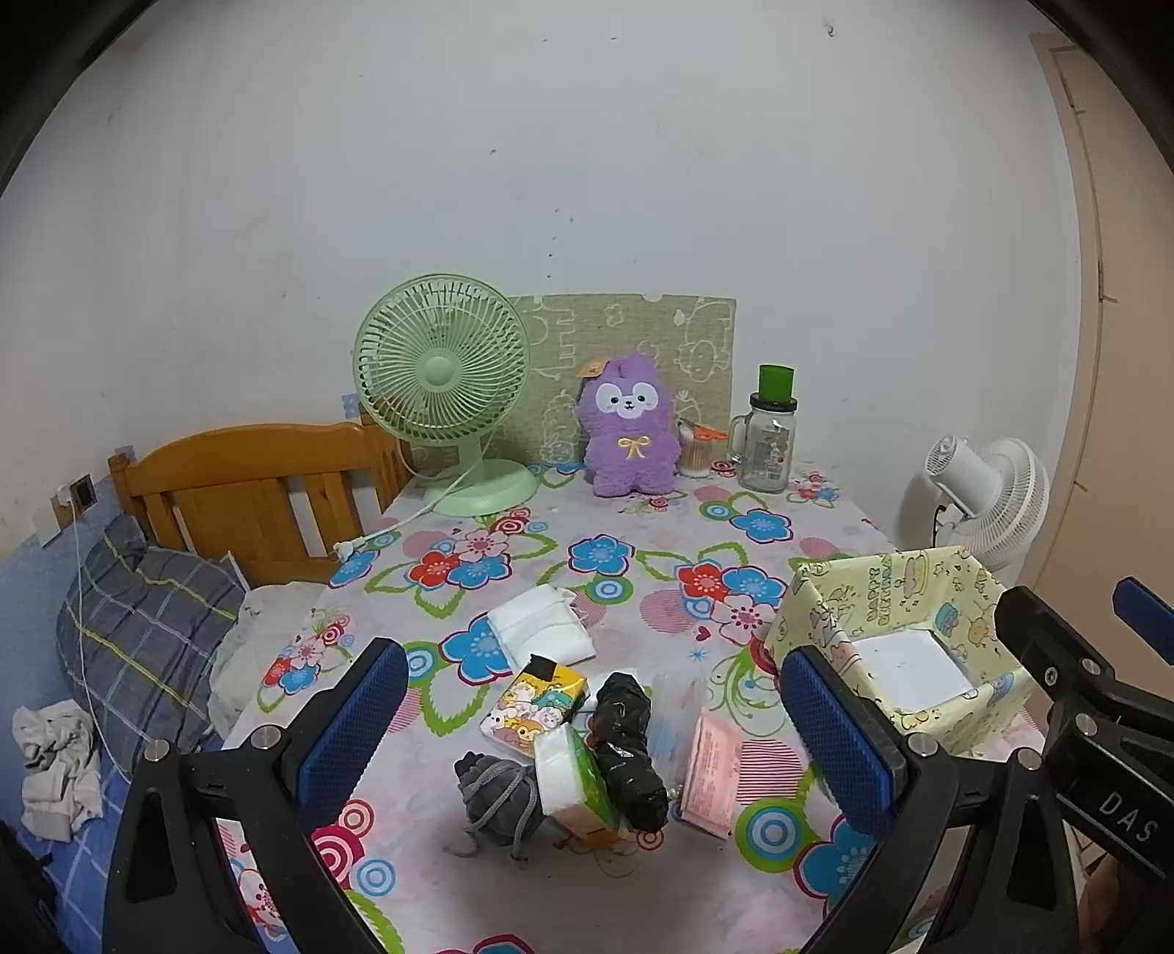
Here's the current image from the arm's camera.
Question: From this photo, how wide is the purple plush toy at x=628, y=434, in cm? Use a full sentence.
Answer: The purple plush toy at x=628, y=434 is approximately 14.3 centimetres in width.

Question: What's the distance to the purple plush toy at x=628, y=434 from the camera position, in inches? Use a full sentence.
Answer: Along the camera's viewing axis, the purple plush toy at x=628, y=434 is 24.7 inches out.

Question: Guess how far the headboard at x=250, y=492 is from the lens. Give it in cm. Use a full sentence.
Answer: The estimated depth of the headboard at x=250, y=492 from the camera is 73.7 centimetres.

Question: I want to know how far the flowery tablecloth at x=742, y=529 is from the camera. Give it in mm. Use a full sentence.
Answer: Measured from the camera, the flowery tablecloth at x=742, y=529 is 556 millimetres away.

